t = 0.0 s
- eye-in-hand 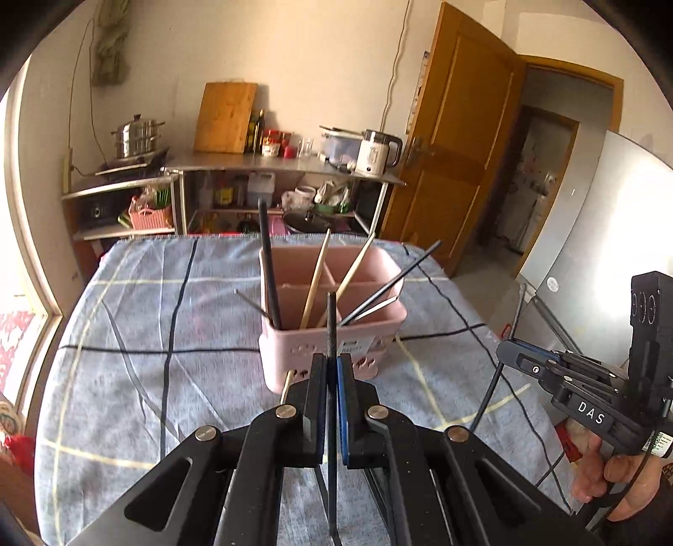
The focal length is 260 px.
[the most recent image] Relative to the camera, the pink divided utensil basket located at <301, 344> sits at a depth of twenty-four centimetres.
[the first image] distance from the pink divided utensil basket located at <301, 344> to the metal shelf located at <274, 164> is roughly one hundred fifteen centimetres
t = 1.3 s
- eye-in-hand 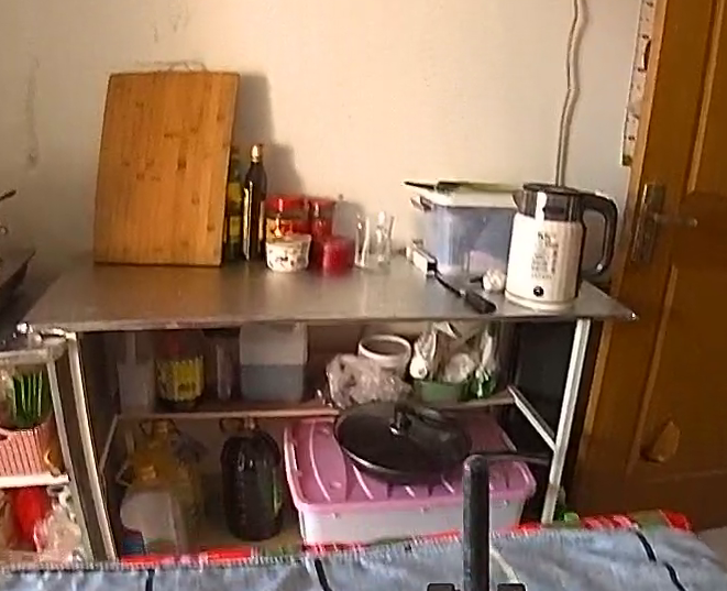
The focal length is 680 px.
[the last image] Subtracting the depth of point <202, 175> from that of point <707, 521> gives twenty-three centimetres.
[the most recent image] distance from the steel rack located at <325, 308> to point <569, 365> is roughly fifty-five centimetres
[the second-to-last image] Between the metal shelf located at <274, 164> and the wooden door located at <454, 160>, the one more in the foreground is the metal shelf.
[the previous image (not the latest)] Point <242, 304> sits thirty-eight centimetres from the camera.
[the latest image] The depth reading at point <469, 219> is one hundred forty-eight centimetres.
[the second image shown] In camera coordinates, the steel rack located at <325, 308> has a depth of one hundred twenty-nine centimetres.
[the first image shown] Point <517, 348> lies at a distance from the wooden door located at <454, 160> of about one hundred fifty-seven centimetres.
